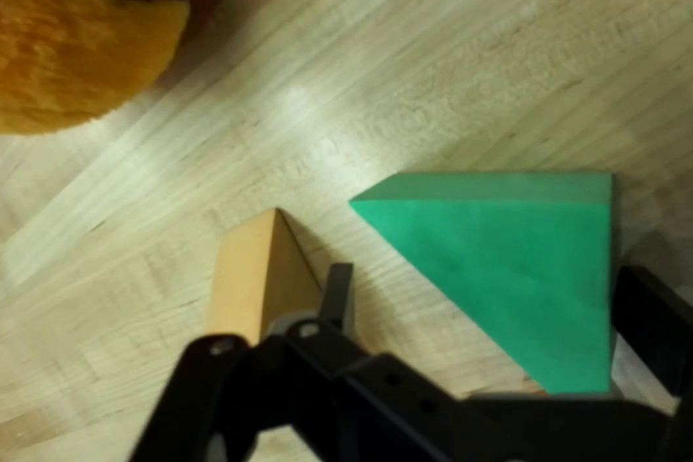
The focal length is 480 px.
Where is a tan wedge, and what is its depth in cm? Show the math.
Location: (261, 274)
Edges: (206, 308), (302, 252)
Apparent span = √((302 - 206)² + (308 - 252)²) = 111 px
Real span ≈ 4.4 cm
Distance from the camera = focal length · real span / apparent span = 480 · 4.4 / 111 = 19.0 cm
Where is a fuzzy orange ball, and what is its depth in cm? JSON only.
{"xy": [66, 58], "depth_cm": 13.8}
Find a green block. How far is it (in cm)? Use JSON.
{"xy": [521, 274], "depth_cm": 13.5}
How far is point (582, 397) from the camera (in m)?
0.095
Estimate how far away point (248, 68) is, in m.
0.191
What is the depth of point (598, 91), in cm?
14.6
